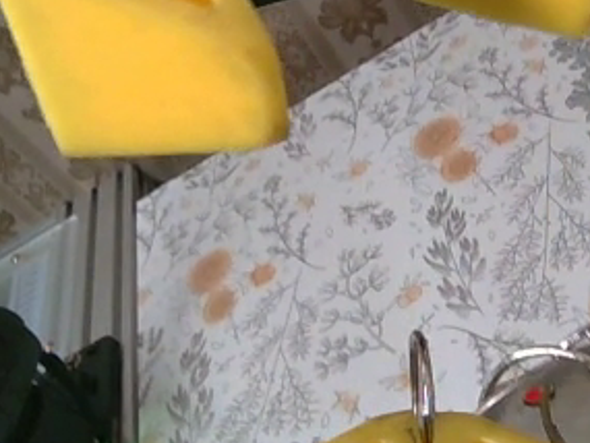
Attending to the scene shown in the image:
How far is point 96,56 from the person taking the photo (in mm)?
98

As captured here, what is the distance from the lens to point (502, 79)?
1.949ft

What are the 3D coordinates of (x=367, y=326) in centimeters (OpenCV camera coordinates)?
(4.7, 6.6, 52.0)

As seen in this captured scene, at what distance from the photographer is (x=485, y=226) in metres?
0.514

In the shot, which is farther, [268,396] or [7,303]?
[7,303]

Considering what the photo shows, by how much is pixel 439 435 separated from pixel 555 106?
0.501 m

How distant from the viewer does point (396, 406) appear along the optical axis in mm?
471

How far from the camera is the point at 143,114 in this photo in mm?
101

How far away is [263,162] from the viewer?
69.8 cm

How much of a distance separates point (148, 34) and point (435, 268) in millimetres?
440

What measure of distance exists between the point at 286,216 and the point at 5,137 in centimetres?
30.5

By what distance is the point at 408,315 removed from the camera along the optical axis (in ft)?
1.661

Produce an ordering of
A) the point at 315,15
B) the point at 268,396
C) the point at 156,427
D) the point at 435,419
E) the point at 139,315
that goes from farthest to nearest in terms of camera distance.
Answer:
1. the point at 315,15
2. the point at 139,315
3. the point at 156,427
4. the point at 268,396
5. the point at 435,419

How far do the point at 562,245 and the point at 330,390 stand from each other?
0.166 meters

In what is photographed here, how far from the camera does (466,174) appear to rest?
554 mm

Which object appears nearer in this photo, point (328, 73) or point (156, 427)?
point (156, 427)

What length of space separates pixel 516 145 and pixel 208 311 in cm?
25.5

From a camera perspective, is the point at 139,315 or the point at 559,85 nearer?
the point at 559,85

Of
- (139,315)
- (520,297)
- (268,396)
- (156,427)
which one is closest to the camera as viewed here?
(520,297)

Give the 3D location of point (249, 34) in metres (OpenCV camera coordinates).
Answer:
(-0.005, -0.021, 0.090)

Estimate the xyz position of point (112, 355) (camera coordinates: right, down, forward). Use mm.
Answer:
(-132, 97, 634)

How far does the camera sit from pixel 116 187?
2.638 feet
